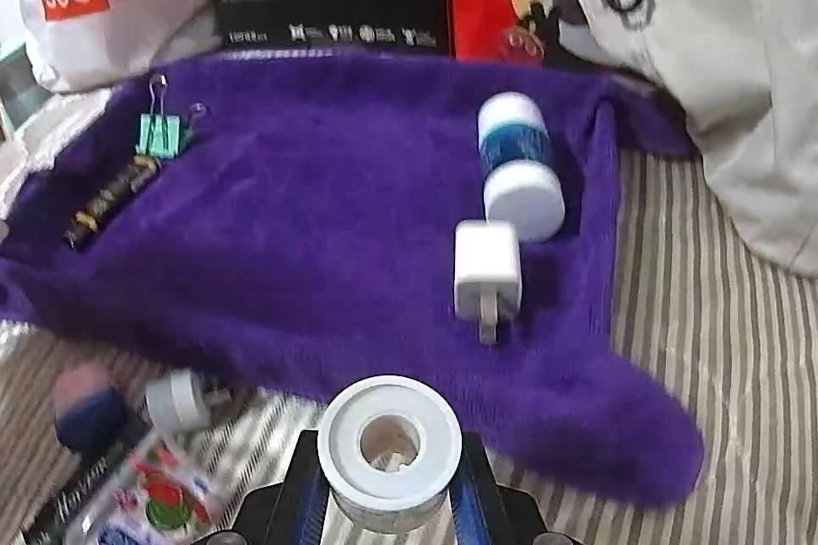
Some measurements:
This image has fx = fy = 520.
How wide must the gripper open to fit around the white charger?
2.5 centimetres.

What's the z-distance of the white tape roll seen at (390, 442) from the camera?
10.9 centimetres.

length the white charger please
4.9 centimetres.

Please determine how far apart the white tape roll seen at (390, 442) and the white charger seen at (484, 245) are.
11.3 centimetres.

